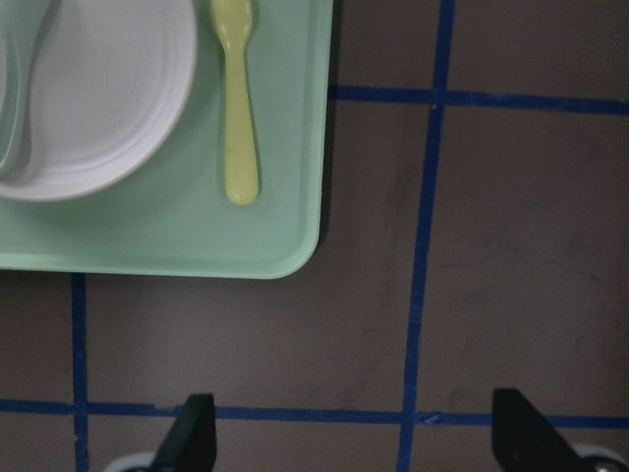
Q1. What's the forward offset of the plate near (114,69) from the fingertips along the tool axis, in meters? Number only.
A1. 0.155

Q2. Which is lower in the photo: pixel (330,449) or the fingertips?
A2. Pixel (330,449)

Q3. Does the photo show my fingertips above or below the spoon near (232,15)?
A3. Below

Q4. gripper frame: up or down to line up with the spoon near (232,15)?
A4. up

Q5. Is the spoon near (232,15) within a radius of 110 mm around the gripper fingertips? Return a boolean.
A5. False

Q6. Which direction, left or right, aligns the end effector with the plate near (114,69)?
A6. left

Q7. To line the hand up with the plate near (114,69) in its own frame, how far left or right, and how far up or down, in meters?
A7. left by 0.146, then up by 0.153

